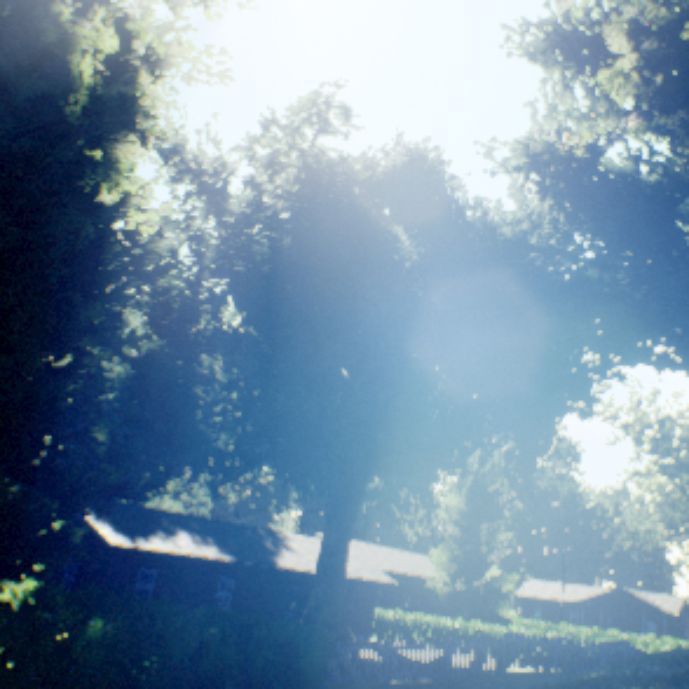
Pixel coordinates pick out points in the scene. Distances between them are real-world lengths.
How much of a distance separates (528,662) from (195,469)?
57.7 ft

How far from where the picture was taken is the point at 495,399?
133ft

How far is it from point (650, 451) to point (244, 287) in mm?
37034

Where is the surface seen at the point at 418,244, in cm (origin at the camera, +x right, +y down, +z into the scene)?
(403, -547, 3921)

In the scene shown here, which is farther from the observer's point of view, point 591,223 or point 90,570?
point 90,570

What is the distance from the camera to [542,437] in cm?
4189

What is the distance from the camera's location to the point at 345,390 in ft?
133

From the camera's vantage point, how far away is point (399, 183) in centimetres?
3792

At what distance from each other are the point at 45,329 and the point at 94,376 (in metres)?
4.06

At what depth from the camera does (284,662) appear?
82.6ft

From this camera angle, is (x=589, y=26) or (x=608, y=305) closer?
(x=608, y=305)

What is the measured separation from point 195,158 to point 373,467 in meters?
19.4

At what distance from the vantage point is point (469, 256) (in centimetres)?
3650

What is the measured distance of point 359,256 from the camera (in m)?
39.1

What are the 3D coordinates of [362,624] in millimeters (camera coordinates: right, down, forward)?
(1520, 17648, 51653)

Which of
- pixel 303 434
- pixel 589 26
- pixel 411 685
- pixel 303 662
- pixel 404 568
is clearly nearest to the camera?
pixel 303 662

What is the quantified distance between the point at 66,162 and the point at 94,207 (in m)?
7.02

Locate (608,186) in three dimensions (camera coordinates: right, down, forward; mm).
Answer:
(11359, -6867, 30455)

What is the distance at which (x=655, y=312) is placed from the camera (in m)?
28.6

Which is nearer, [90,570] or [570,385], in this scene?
[570,385]

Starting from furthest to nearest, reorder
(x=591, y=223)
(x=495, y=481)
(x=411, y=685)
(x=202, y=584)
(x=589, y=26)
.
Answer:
(x=495, y=481), (x=202, y=584), (x=591, y=223), (x=589, y=26), (x=411, y=685)

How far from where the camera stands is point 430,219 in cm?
3720

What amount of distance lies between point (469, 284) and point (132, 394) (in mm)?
17817
